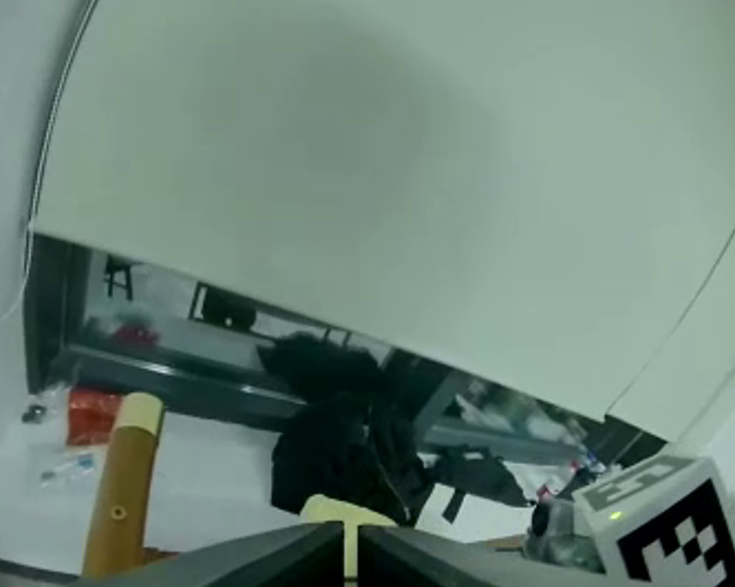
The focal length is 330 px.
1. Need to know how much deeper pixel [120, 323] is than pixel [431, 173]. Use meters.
0.275 meters
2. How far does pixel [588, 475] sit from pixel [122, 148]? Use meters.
1.605 meters
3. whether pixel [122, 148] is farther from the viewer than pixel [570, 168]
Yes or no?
no
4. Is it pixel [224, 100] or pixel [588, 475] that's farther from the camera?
pixel [588, 475]
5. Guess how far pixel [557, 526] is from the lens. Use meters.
0.129 meters
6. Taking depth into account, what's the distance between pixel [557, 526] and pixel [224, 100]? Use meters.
0.536 meters
